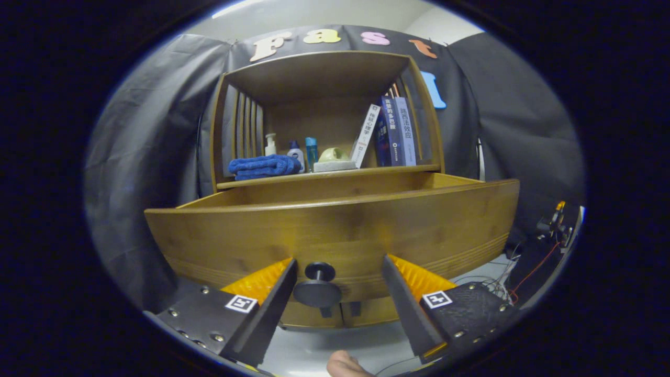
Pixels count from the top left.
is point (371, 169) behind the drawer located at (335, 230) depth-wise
Yes.
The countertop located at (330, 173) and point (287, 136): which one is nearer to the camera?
The countertop located at (330, 173).
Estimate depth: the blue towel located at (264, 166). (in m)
~0.380 meters.
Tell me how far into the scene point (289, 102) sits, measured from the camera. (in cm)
~61.5 centimeters.
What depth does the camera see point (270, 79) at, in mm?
~393 millimeters.
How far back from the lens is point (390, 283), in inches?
~4.4 inches.
